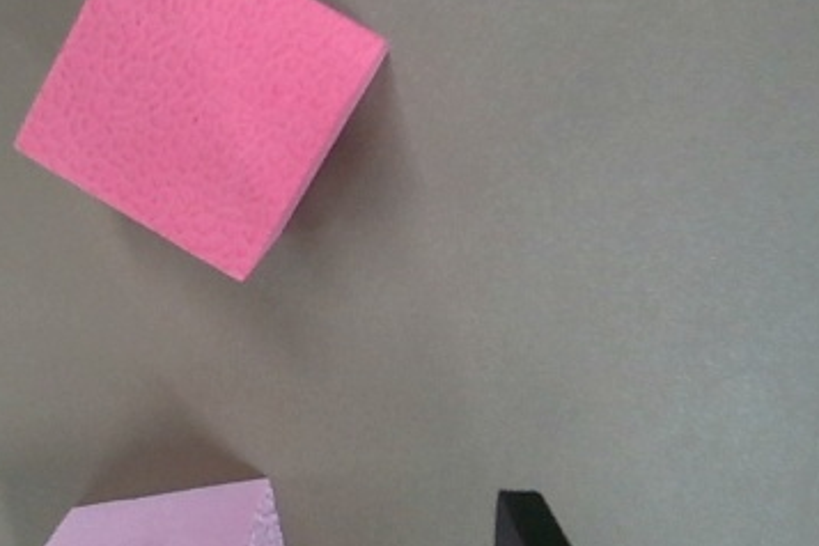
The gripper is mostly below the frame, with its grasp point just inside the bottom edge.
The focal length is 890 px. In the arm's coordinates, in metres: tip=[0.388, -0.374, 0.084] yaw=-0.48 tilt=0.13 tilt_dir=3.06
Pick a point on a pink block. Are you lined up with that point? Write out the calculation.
Pink block: pixel (203, 86)
Going straight down, the gripper lands at: (291, 376)
Error right in the image ≈ -0.009 m
Error up in the image ≈ 0.083 m
Image right, in the arm's axes = (cos(yaw), sin(yaw)) = (cos(-0.48), sin(-0.48)) = (0.887, -0.462)
Image up, in the arm's axes = (-sin(yaw), cos(yaw)) = (0.462, 0.887)
Move = error right × image right + error up × image up = -0.009 × (0.887, -0.462) + 0.083 × (0.462, 0.887) = (0.030, 0.078) m
New position = tip + move = (0.388, -0.374) + (0.030, 0.078) = (0.418, -0.296) m
Distance to move = √(0.030² + 0.078²) = 0.084 m
Lined up (within 0.02 m)? 0.084 ≥ 0.02, so no
